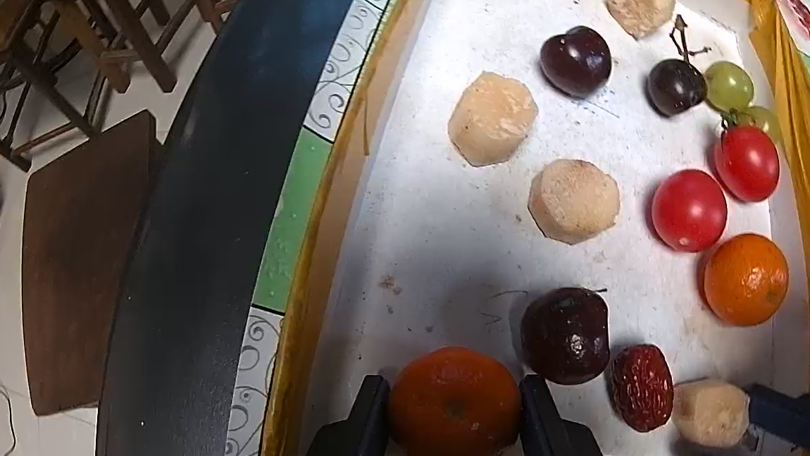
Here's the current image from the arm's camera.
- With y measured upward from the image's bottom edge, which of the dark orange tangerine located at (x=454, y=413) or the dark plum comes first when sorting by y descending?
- the dark plum
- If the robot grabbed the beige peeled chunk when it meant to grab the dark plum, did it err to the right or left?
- right
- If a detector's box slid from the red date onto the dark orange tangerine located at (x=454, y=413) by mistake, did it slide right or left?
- left
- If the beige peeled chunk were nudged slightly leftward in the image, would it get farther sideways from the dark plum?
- no
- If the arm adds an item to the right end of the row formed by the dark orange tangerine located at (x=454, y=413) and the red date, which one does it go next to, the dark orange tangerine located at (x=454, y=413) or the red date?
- the red date
